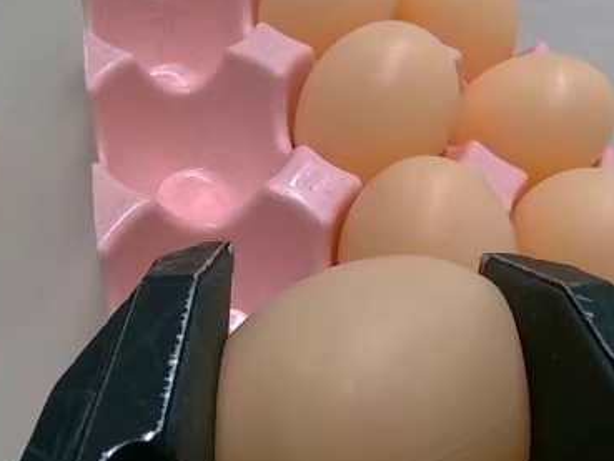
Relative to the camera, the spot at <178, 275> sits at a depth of 8.1 centimetres.
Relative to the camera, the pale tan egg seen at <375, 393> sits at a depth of 7.3 centimetres.
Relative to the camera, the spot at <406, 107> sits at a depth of 15.7 centimetres.
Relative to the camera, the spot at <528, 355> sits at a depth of 8.4 centimetres.
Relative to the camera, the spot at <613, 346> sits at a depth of 6.8 centimetres.
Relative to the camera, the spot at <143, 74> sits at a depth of 16.7 centimetres.
